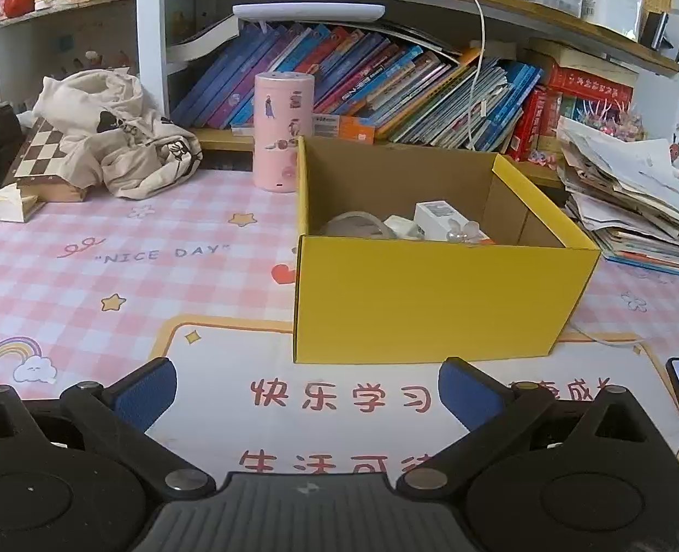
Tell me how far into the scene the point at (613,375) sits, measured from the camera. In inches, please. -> 13.0
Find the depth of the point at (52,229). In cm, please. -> 43.5
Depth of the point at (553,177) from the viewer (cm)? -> 64.8
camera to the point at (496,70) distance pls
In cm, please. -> 60.3
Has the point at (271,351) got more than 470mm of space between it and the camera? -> no
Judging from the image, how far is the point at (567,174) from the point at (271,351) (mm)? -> 552
